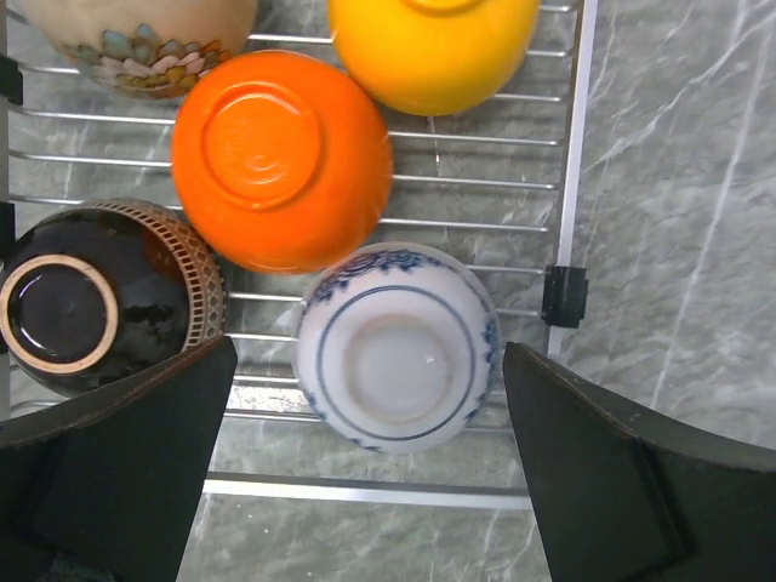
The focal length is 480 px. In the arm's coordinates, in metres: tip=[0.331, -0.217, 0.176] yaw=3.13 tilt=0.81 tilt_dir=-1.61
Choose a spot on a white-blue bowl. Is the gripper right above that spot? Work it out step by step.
White-blue bowl: pixel (397, 360)
Where the gripper would land: (371, 321)
Gap right in the picture ≈ 0.011 m
Gap up in the picture ≈ -0.017 m
Picture right, in the arm's axes = (cos(yaw), sin(yaw)) = (cos(3.13), sin(3.13)) = (-1.000, 0.012)
Picture up, in the arm's axes = (-sin(yaw), cos(yaw)) = (-0.012, -1.000)
Move = gap right × picture right + gap up × picture up = 0.011 × (-1.000, 0.012) + (-0.017) × (-0.012, -1.000) = (-0.011, 0.017) m
New position = tip + move = (0.331, -0.217) + (-0.011, 0.017) = (0.320, -0.200) m
Distance to move = √((-0.011)² + 0.017²) = 0.02025 m
Lined up (within 0.02 m)? 0.02025 ≥ 0.02, so no
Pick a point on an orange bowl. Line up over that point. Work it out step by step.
Orange bowl: pixel (284, 154)
Where the gripper would land: (371, 321)
Gap right in the picture ≈ -0.038 m
Gap up in the picture ≈ 0.073 m
Picture right, in the arm's axes = (cos(yaw), sin(yaw)) = (cos(3.13), sin(3.13)) = (-1.000, 0.012)
Picture up, in the arm's axes = (-sin(yaw), cos(yaw)) = (-0.012, -1.000)
Move = gap right × picture right + gap up × picture up = -0.038 × (-1.000, 0.012) + 0.073 × (-0.012, -1.000) = (0.037, -0.073) m
New position = tip + move = (0.331, -0.217) + (0.037, -0.073) = (0.368, -0.290) m
Distance to move = √(0.037² + (-0.073)²) = 0.082 m
Already lined up (within 0.02 m)? 0.082 ≥ 0.02, so no
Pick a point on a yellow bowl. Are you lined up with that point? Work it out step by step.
Yellow bowl: pixel (429, 57)
Where the gripper would land: (371, 321)
Gap right in the picture ≈ 0.026 m
Gap up in the picture ≈ 0.119 m
Picture right, in the arm's axes = (cos(yaw), sin(yaw)) = (cos(3.13), sin(3.13)) = (-1.000, 0.012)
Picture up, in the arm's axes = (-sin(yaw), cos(yaw)) = (-0.012, -1.000)
Move = gap right × picture right + gap up × picture up = 0.026 × (-1.000, 0.012) + 0.119 × (-0.012, -1.000) = (-0.027, -0.119) m
New position = tip + move = (0.331, -0.217) + (-0.027, -0.119) = (0.304, -0.336) m
Distance to move = √((-0.027)² + (-0.119)²) = 0.122 m
Lined up (within 0.02 m)? 0.122 ≥ 0.02, so no
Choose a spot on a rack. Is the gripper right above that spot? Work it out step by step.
Rack: pixel (521, 136)
Where the gripper would land: (371, 321)
Gap right in the picture ≈ 0.094 m
Gap up in the picture ≈ 0.107 m
Picture right, in the arm's axes = (cos(yaw), sin(yaw)) = (cos(3.13), sin(3.13)) = (-1.000, 0.012)
Picture up, in the arm's axes = (-sin(yaw), cos(yaw)) = (-0.012, -1.000)
Move = gap right × picture right + gap up × picture up = 0.094 × (-1.000, 0.012) + 0.107 × (-0.012, -1.000) = (-0.095, -0.106) m
New position = tip + move = (0.331, -0.217) + (-0.095, -0.106) = (0.236, -0.323) m
Distance to move = √((-0.095)² + (-0.106)²) = 0.142 m
Lined up (within 0.02 m)? 0.142 ≥ 0.02, so no
